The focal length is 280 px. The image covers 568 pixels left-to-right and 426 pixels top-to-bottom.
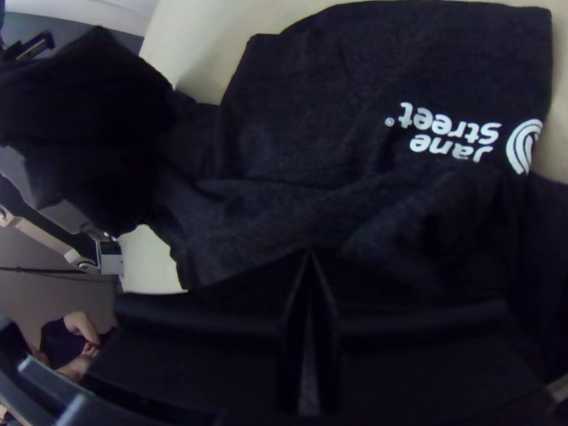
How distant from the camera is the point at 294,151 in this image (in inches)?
4.98

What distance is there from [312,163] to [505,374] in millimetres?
104

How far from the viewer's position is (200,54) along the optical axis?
256 millimetres

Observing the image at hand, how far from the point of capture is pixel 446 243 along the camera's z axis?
7.2 centimetres

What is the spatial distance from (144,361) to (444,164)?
8.8cm

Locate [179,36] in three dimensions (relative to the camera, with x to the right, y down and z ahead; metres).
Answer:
(-0.162, -0.251, 0.330)

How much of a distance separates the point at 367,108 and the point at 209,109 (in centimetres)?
15.7

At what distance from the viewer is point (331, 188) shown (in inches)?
4.34

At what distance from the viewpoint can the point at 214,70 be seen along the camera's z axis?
22.6cm

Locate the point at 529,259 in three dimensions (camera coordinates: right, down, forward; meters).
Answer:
(0.069, 0.016, 0.057)

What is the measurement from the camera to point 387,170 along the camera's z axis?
0.09 metres

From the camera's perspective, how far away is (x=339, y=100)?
0.11 meters

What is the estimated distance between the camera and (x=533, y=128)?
0.06 metres

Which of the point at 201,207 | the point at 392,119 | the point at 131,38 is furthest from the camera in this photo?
the point at 131,38

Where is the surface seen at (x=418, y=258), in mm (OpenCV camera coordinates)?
(39, 14, 76)

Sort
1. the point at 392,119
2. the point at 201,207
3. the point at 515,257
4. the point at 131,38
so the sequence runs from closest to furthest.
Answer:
the point at 515,257 < the point at 392,119 < the point at 201,207 < the point at 131,38

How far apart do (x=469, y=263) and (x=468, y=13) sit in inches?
3.63

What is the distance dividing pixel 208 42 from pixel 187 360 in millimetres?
293

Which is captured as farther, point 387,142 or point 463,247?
point 387,142

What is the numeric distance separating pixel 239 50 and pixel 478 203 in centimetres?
20.3

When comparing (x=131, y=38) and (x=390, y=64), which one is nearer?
(x=390, y=64)

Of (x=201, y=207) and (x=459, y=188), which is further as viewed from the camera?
(x=201, y=207)

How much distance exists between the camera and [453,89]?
7.5 centimetres
